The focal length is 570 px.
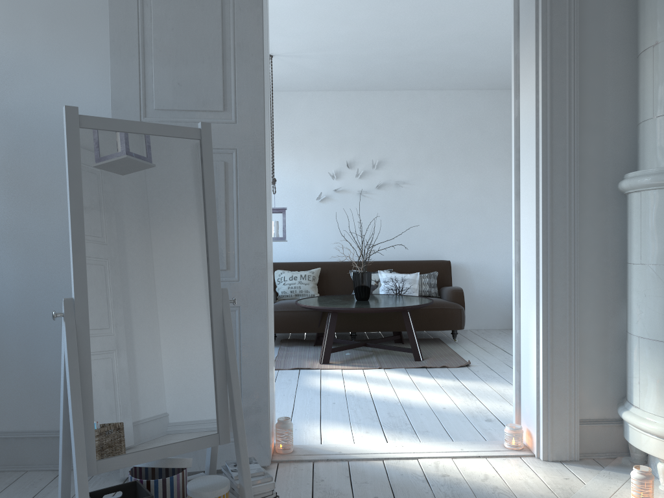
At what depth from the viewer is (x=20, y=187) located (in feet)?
8.88

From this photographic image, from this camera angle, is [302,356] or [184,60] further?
[302,356]

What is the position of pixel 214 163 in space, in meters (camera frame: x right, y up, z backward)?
(-0.53, 0.43, -2.60)

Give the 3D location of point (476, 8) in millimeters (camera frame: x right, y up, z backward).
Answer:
(1095, 1903, -4362)

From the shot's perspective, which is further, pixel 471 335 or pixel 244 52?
pixel 471 335

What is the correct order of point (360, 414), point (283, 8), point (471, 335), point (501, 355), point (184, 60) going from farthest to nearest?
point (471, 335)
point (501, 355)
point (283, 8)
point (360, 414)
point (184, 60)

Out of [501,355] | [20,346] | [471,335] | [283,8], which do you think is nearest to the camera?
[20,346]

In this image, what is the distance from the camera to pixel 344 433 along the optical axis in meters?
3.18

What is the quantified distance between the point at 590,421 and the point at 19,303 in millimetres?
2795

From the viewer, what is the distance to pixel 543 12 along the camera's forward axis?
2683 millimetres

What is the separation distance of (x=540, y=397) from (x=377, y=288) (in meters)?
3.53

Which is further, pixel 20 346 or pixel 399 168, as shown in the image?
pixel 399 168

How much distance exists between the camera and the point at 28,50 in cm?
269

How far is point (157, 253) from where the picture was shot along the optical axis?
1.93 metres

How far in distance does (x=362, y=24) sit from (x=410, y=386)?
2883 millimetres

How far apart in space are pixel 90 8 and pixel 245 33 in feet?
2.48

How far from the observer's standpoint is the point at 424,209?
6.73 m

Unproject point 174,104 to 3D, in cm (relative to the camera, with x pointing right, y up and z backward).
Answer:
(-70, 69, -256)

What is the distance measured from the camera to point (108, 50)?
2.69 metres

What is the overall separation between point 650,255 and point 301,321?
377cm

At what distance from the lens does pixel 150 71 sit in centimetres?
254

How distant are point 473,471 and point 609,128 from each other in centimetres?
174

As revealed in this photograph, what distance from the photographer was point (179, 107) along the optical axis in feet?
8.40
